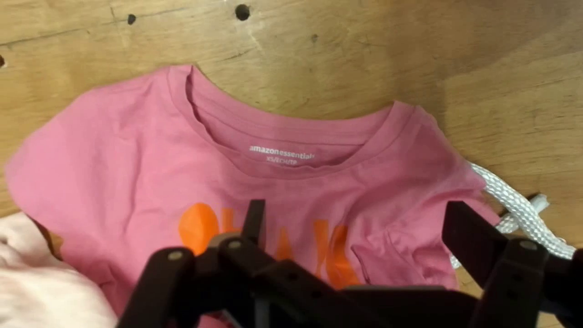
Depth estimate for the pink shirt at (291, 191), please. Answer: 24.3 centimetres.
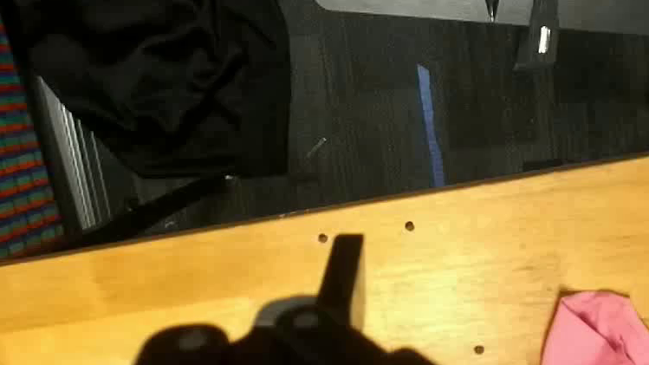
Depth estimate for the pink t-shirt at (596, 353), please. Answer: 54.2 centimetres.
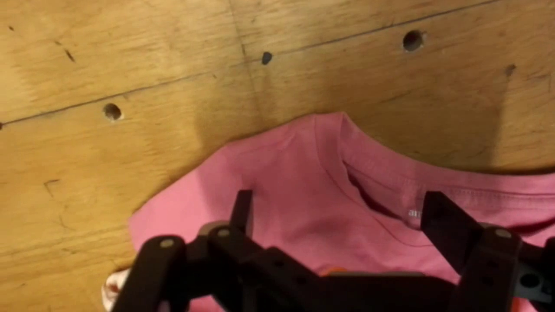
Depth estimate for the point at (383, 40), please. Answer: 15.0 centimetres.
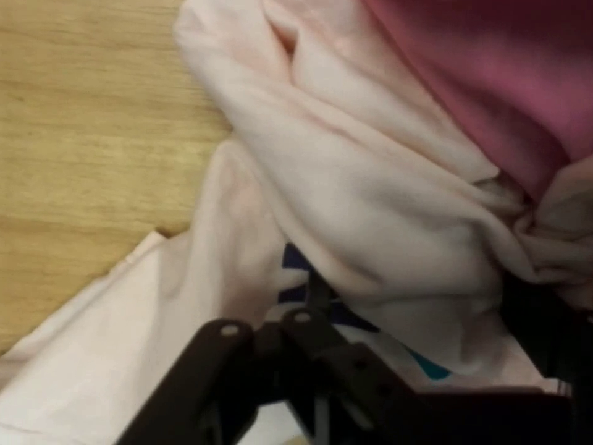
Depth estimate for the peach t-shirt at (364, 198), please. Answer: 13.2 centimetres.
